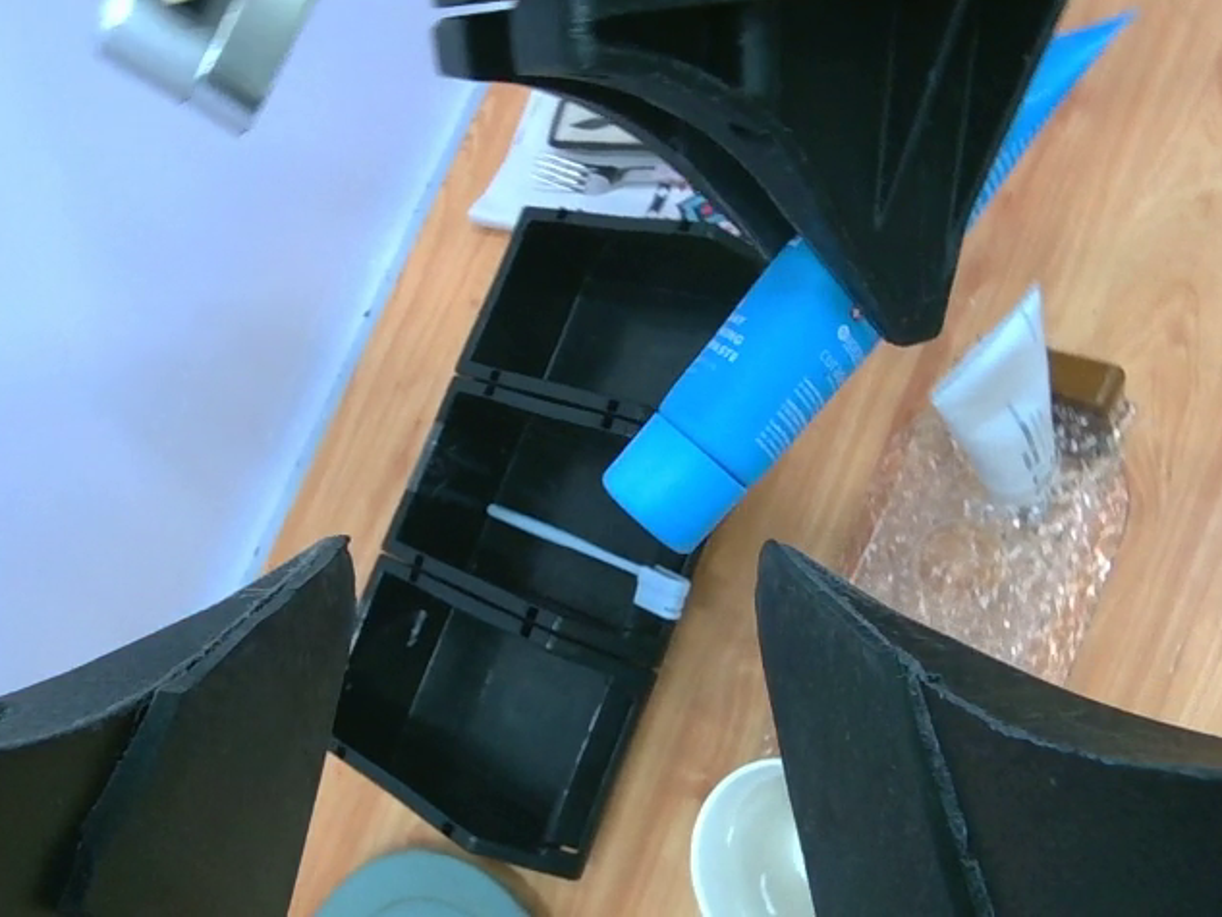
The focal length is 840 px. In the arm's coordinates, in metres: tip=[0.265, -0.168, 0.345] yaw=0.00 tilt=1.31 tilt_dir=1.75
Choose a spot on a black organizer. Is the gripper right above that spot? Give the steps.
Black organizer: pixel (458, 676)
Where the gripper would land: (928, 704)
Error right in the image ≈ -0.289 m
Error up in the image ≈ 0.029 m
Image right, in the arm's axes = (cos(yaw), sin(yaw)) = (cos(0.00), sin(0.00)) = (1.000, 0.000)
Image up, in the arm's axes = (-sin(yaw), cos(yaw)) = (0.000, 1.000)
Move = error right * image right + error up * image up = -0.289 * (1.000, 0.000) + 0.029 * (0.000, 1.000) = (-0.289, 0.029) m
New position = tip + move = (0.265, -0.168) + (-0.289, 0.029) = (-0.024, -0.139) m
Distance to move = sqrt((-0.289)^2 + 0.029^2) = 0.290 m
Lined up (within 0.02 m)? 0.290 >= 0.02, so no
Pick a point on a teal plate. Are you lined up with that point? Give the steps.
Teal plate: pixel (417, 883)
Where the gripper would land: (928, 704)
Error right in the image ≈ -0.305 m
Error up in the image ≈ -0.096 m
Image right, in the arm's axes = (cos(yaw), sin(yaw)) = (cos(0.00), sin(0.00)) = (1.000, 0.000)
Image up, in the arm's axes = (-sin(yaw), cos(yaw)) = (0.000, 1.000)
Move = error right * image right + error up * image up = -0.305 * (1.000, 0.000) + (-0.096) * (0.000, 1.000) = (-0.305, -0.096) m
New position = tip + move = (0.265, -0.168) + (-0.305, -0.096) = (-0.040, -0.264) m
Distance to move = sqrt((-0.305)^2 + (-0.096)^2) = 0.320 m
Lined up (within 0.02 m)? 0.320 >= 0.02, so no
